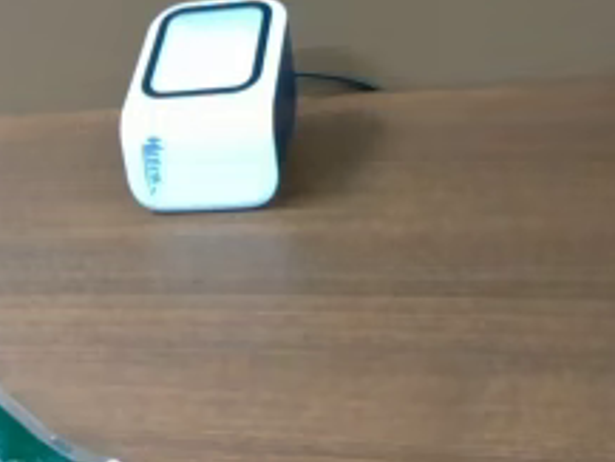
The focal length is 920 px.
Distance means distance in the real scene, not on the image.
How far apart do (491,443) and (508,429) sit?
0.034 feet

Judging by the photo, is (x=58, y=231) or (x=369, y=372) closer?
(x=369, y=372)

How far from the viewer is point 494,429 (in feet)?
1.189

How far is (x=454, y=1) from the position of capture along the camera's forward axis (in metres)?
0.600

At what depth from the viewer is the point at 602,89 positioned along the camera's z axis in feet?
1.954

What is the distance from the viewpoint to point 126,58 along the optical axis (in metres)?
0.665

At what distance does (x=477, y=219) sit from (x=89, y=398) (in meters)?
0.216

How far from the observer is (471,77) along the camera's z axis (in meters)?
0.629

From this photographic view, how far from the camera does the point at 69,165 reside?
616 millimetres

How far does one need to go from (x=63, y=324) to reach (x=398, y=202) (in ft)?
0.622

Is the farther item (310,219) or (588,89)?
(588,89)

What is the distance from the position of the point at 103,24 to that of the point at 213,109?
0.190m

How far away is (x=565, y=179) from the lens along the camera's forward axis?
0.510m

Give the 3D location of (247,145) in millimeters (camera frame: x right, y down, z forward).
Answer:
(-33, -48, 509)

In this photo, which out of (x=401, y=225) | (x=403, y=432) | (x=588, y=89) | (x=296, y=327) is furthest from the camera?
(x=588, y=89)

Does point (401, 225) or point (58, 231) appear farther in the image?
point (58, 231)

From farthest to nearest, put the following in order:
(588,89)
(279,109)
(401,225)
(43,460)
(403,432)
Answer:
(588,89)
(279,109)
(401,225)
(403,432)
(43,460)

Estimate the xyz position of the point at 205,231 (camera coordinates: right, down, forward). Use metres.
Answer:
(-0.057, -0.001, 0.517)

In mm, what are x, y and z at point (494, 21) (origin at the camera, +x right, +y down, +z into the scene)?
(125, -140, 603)

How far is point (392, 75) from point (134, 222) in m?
0.216

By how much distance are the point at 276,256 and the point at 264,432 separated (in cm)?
12.6

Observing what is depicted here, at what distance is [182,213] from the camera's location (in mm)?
537

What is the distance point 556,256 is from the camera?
1.474 feet
